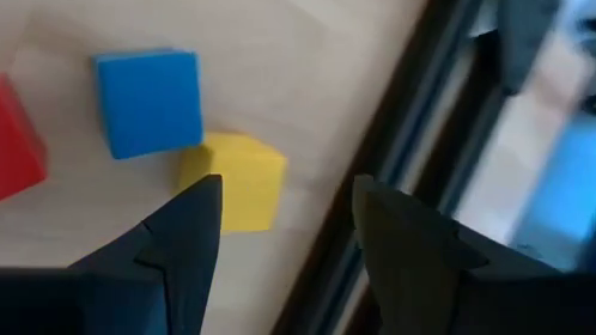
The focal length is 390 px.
If someone crossed the blue block near (149,96) over to the gripper's opposite side, would it move right or left as seen by the camera?
Options: right | left
-> right
In a Cartesian frame with y pointing up over the image, would subtracting the y of the yellow cube near (231,154) from the y of the blue block near (149,96) give a negative or positive number?
Options: negative | positive
-> positive
